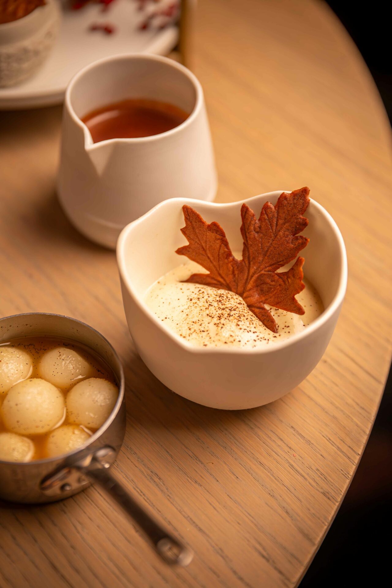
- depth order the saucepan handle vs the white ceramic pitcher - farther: white ceramic pitcher
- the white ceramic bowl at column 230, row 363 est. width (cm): 10.0
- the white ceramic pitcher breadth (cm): 9.2
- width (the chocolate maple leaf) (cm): 6.3
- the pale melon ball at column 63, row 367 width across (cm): 2.5
